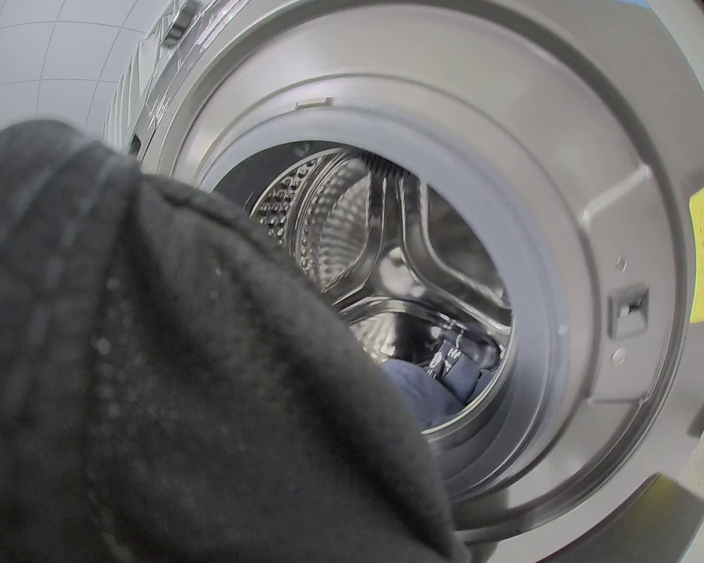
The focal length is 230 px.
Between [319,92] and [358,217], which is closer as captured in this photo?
[319,92]

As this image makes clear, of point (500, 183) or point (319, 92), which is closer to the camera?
point (500, 183)

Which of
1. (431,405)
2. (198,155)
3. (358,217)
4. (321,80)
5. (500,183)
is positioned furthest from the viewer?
(358,217)

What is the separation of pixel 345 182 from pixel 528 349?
0.416 metres

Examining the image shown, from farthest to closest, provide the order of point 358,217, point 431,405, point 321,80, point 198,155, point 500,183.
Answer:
point 358,217
point 431,405
point 198,155
point 321,80
point 500,183

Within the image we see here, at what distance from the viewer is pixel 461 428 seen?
0.172 metres

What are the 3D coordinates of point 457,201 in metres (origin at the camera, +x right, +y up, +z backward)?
(0.042, 0.032, -0.087)

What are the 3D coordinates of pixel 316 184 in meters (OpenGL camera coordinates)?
(-0.069, 0.196, -0.446)

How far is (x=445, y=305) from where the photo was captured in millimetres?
381

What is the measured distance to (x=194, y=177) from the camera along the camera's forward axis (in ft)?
0.550

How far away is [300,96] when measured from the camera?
0.354 feet

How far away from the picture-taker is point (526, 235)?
77mm

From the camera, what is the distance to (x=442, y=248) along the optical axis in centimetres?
36.0

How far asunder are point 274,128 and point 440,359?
393 mm

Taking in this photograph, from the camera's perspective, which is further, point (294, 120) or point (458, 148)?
point (294, 120)

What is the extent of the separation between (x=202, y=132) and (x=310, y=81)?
0.112 meters

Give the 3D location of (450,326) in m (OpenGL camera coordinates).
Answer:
(0.177, -0.079, -0.394)

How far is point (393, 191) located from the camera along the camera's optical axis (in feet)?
1.231

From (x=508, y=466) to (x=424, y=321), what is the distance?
1.211ft

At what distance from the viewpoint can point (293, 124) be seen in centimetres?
10.7

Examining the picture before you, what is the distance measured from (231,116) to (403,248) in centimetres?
30.4

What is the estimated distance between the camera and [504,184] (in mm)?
77

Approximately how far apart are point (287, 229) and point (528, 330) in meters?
0.474
